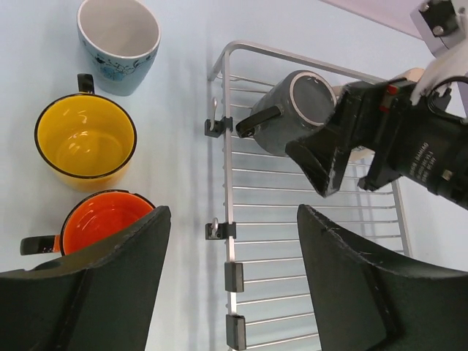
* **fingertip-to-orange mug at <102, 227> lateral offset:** left 0.151 m
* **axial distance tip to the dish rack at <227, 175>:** 0.139 m
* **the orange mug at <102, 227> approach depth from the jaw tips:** 0.083 m
